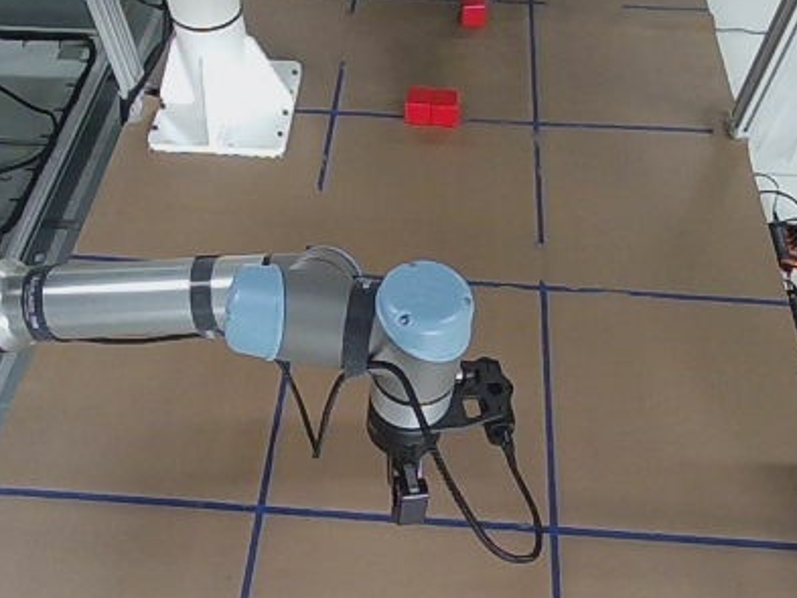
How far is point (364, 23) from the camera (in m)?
1.650
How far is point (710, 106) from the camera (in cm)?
149.4
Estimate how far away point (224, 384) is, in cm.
113.4
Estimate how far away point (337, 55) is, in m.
1.589
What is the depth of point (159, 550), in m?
0.990
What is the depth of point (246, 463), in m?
1.062
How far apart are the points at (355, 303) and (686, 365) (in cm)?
74.8
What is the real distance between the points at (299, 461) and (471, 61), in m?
0.936
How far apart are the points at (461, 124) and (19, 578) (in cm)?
104.9
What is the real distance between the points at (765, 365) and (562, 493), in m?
0.395
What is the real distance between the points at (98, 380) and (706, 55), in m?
1.359
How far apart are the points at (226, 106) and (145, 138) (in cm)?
17.2
